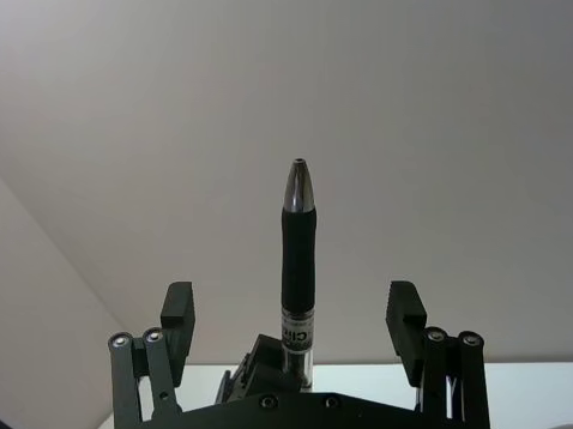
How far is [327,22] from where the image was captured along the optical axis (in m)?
0.371

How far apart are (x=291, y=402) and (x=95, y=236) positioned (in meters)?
0.744

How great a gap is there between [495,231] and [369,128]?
0.448 ft

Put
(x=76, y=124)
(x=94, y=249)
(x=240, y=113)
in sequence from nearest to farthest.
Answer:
(x=240, y=113) → (x=76, y=124) → (x=94, y=249)

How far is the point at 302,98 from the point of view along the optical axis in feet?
1.392

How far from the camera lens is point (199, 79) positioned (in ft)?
1.548

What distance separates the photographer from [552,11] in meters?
0.295

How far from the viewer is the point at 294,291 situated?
162mm

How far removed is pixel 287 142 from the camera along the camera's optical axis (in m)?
0.462

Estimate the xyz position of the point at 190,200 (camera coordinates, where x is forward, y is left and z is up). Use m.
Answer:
(0.595, 0.123, 0.018)

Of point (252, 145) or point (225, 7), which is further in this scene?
point (252, 145)

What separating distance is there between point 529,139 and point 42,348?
83.5cm

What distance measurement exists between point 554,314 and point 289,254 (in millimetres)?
361

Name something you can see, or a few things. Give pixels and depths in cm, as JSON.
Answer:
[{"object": "pen", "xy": [296, 252], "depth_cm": 15.6}]

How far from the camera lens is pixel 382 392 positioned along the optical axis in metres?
0.541

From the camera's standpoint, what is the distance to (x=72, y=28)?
0.522 metres

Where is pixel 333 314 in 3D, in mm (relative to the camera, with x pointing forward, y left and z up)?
(577, -56, -120)

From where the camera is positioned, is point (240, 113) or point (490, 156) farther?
point (240, 113)
